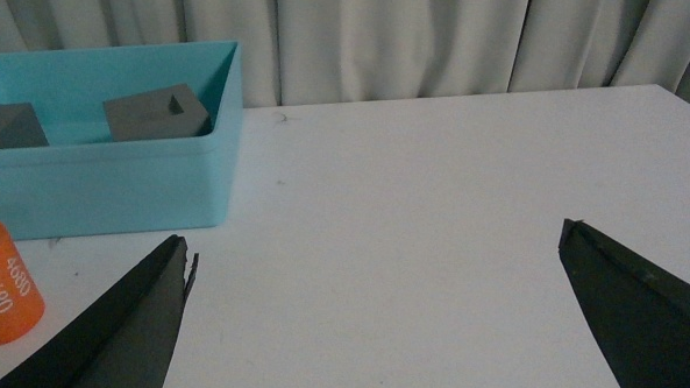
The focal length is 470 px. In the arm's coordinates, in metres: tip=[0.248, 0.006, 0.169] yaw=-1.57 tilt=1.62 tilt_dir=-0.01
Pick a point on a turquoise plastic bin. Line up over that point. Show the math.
Turquoise plastic bin: pixel (0, 190)
Where the gripper would land: below the image
Offset right in the image ≈ -0.282 m
Offset up in the image ≈ 0.244 m
Image right, in the arm's axes = (cos(yaw), sin(yaw)) = (cos(-1.57), sin(-1.57)) = (0.001, -1.000)
Image up, in the arm's axes = (-sin(yaw), cos(yaw)) = (1.000, 0.001)
Move = offset right × image right + offset up × image up = -0.282 × (0.001, -1.000) + 0.244 × (1.000, 0.001) = (0.244, 0.282) m
Goal = tip + move = (0.248, 0.006) + (0.244, 0.282) = (0.492, 0.288) m
Distance to move = √(0.244² + 0.282²) = 0.373 m
Lined up before moving (within 0.02 m)? 0.373 ≥ 0.02, so no
